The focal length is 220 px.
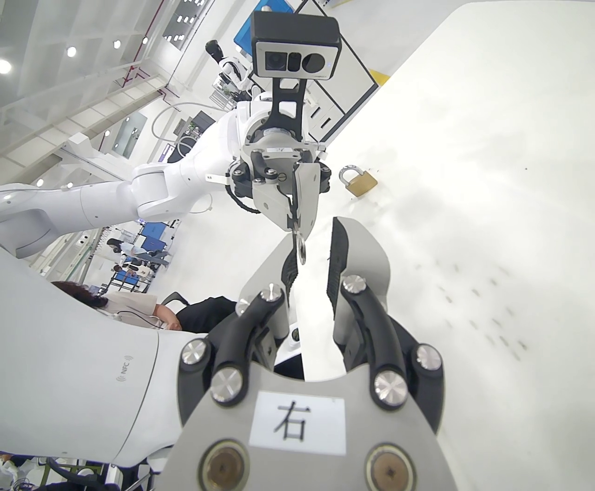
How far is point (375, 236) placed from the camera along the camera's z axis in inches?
12.47

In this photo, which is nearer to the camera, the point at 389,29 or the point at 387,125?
the point at 387,125

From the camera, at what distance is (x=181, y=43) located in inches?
186.72

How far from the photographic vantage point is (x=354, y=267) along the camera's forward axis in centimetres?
9.7

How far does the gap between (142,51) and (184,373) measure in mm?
7172

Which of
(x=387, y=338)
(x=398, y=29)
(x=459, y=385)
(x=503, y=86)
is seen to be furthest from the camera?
(x=398, y=29)

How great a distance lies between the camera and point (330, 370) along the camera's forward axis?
0.908ft

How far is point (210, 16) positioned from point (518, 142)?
653.9cm

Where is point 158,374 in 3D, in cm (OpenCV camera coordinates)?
(-23.1, 23.1, 34.6)

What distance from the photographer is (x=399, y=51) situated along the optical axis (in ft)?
6.630

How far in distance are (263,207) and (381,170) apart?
0.269 m

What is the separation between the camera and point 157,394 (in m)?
0.329

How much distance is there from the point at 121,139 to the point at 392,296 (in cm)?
706.3

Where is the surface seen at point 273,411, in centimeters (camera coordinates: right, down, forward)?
(-0.6, 4.3, 5.2)

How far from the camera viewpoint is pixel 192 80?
513.3 centimetres

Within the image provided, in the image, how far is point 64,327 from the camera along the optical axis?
298mm

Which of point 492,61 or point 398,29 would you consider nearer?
point 492,61

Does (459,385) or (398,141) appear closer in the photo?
(459,385)

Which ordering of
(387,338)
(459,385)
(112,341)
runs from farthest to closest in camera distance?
(112,341) → (459,385) → (387,338)

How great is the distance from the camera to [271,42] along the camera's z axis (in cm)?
15.4

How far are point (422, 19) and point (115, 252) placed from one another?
6137 millimetres

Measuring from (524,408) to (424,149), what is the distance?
30.6 centimetres

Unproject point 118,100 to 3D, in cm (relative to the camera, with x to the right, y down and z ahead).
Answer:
(-411.8, -302.5, 472.3)
